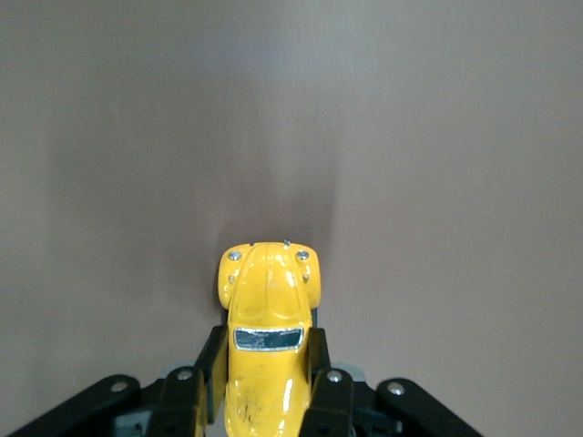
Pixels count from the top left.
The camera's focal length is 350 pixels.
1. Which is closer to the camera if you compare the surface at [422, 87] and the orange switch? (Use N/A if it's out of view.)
N/A
2. Where in the image do you see the yellow beetle car, and how far from the camera (in meters)? (Use N/A if it's out of view.)
[266, 347], 0.144 metres
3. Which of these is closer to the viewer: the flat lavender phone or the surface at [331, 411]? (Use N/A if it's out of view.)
N/A
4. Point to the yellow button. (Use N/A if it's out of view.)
N/A
